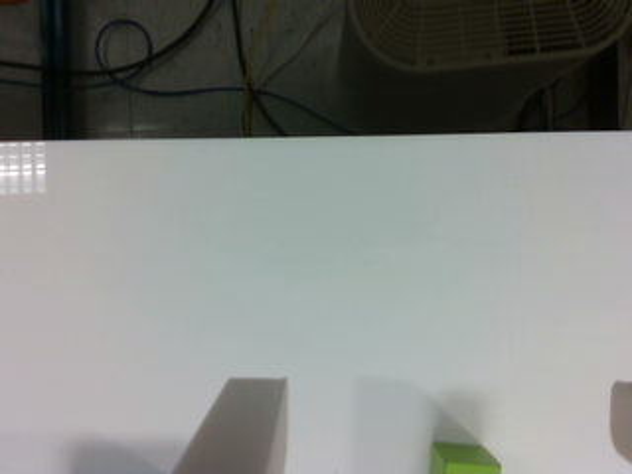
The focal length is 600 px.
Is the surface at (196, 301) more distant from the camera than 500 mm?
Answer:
no
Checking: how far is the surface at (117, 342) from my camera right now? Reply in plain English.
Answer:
Estimated at 330 mm.
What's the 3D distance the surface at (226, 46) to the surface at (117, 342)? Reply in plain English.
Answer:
Just about 1058 mm.
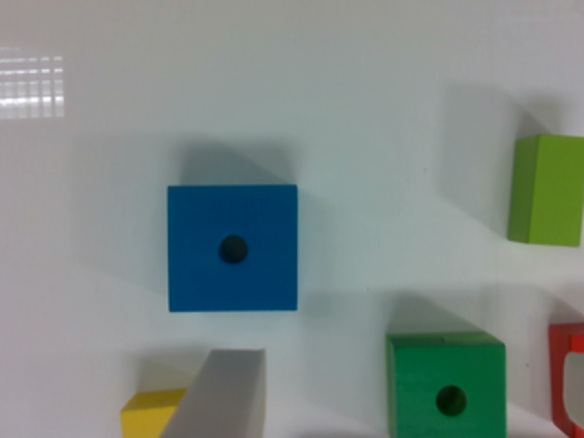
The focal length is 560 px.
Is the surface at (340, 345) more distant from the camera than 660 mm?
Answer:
no
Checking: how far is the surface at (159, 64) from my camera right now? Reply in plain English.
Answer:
Estimated at 326 mm.
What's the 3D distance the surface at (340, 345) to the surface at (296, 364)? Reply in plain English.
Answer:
Just about 28 mm.
